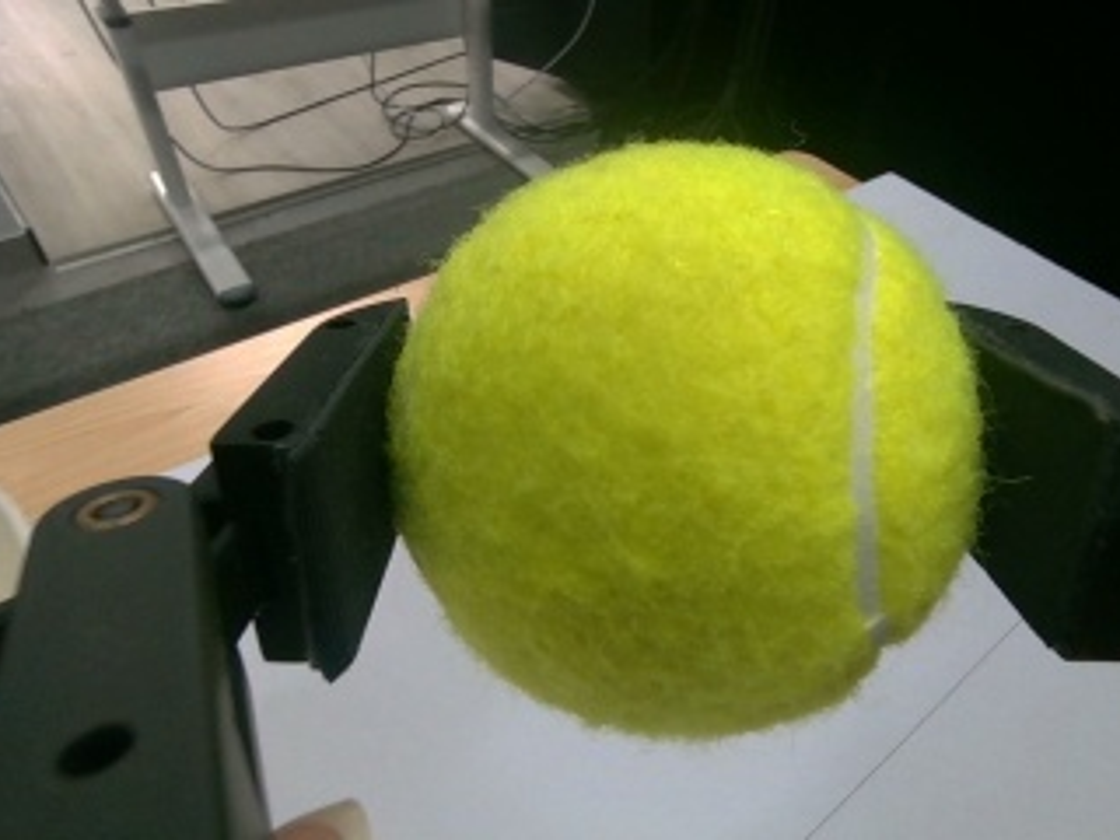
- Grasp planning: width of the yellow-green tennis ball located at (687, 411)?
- 6.8 cm
